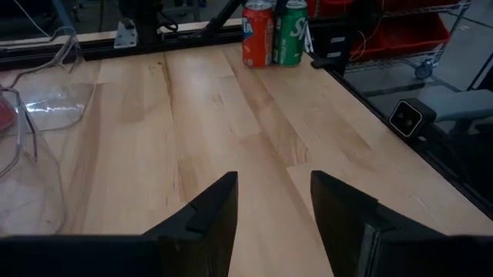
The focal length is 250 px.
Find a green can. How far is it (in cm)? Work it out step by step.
Pixel: (291, 23)
Edge pixels: (275, 31), (304, 34)
Span in the image = √((304 − 275)² + (34 − 31)²) = 29 px
Real span ≈ 6.0 cm
Distance = focal length × real span / span in the image = 250 × 6.0 / 29 = 51.7 cm
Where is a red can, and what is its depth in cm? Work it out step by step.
Pixel: (257, 20)
Edge pixels: (243, 33), (272, 33)
Span in the image = 272 − 243 = 29 px
Real span ≈ 5.8 cm
Distance = focal length × real span / span in the image = 250 × 5.8 / 29 = 50.0 cm
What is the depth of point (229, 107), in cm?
44.7
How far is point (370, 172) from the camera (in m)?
0.337
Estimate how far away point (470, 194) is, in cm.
30.9
